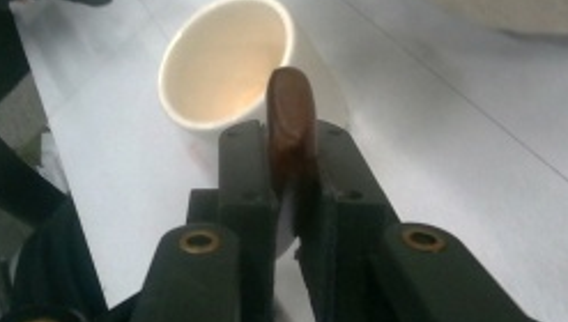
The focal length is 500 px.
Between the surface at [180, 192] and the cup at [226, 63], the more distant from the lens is the surface at [180, 192].
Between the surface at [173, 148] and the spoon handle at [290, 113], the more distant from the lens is the surface at [173, 148].
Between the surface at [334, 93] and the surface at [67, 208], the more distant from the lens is the surface at [67, 208].
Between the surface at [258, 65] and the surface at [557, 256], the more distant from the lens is the surface at [258, 65].
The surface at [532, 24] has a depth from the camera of 0.189 m.
